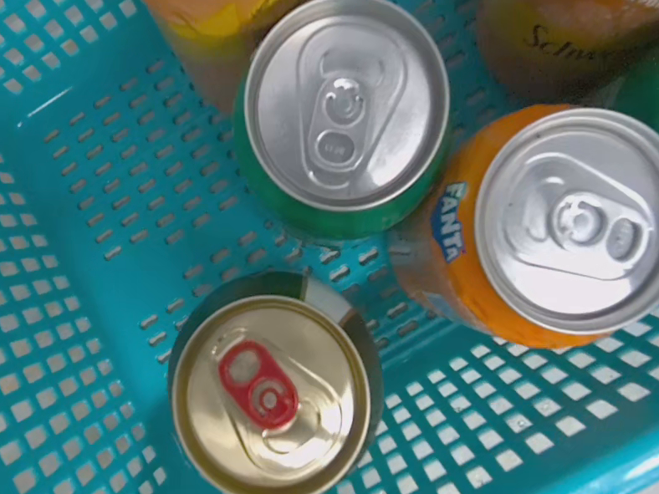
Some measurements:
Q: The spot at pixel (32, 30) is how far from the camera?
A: 22.4 cm.
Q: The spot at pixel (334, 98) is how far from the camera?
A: 15.4 cm.
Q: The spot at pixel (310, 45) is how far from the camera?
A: 15.5 cm.
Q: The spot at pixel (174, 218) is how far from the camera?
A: 26.2 cm.
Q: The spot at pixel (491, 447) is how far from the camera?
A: 20.8 cm.
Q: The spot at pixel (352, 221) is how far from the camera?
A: 15.9 cm.
